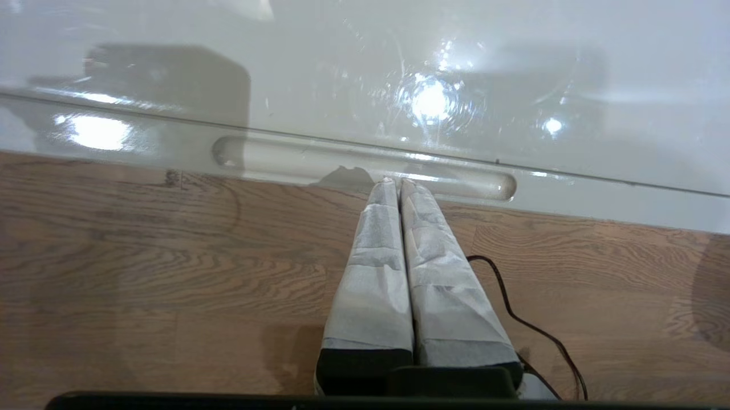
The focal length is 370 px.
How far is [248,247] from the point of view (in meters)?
0.756

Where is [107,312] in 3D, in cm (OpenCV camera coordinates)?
(-51.7, 20.7, 74.4)

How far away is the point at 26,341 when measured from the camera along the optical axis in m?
0.734

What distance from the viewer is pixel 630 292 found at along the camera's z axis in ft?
3.072

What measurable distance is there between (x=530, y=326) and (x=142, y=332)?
87.8 centimetres

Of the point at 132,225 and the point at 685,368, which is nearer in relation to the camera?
the point at 132,225

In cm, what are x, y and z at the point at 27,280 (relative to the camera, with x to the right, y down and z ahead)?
(-64.3, 13.6, 70.7)

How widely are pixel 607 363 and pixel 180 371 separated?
41.71 inches

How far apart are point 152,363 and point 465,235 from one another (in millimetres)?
724

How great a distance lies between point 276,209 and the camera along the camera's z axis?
29.41 inches

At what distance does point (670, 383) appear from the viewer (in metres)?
1.035

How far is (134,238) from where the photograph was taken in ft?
2.359

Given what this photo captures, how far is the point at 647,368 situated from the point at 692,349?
0.455 ft

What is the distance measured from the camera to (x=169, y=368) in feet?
2.600

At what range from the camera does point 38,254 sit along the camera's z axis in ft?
2.295

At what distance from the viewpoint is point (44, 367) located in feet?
2.465

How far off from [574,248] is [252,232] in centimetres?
73.5

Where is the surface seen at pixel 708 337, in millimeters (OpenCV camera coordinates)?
(949, 354, 1016)

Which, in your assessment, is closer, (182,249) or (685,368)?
(182,249)

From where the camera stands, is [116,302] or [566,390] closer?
[116,302]

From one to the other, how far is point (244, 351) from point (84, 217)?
0.413 meters
